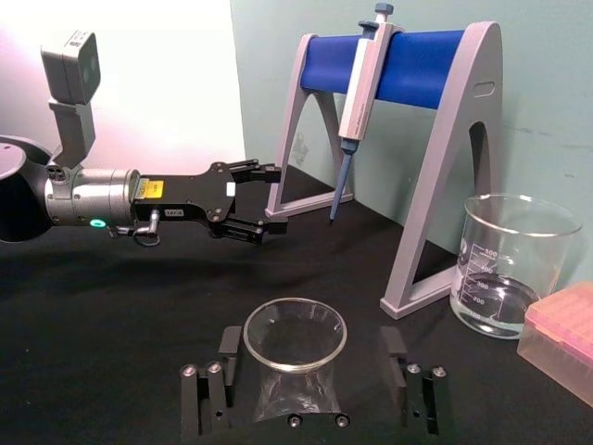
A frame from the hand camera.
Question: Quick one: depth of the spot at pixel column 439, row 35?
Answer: 33.0 cm.

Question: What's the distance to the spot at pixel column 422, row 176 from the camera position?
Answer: It's 33.9 cm away.

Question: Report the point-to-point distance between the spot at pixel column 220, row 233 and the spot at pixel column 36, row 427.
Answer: I'd say 20.8 cm.

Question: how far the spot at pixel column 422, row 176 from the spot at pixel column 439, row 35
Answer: It's about 12.9 cm.

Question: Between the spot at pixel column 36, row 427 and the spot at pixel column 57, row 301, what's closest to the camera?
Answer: The spot at pixel column 36, row 427 is closer to the camera.

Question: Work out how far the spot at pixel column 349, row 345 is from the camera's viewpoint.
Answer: Estimated at 34.7 cm.

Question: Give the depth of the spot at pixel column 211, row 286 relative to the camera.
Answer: That's 43.3 cm.

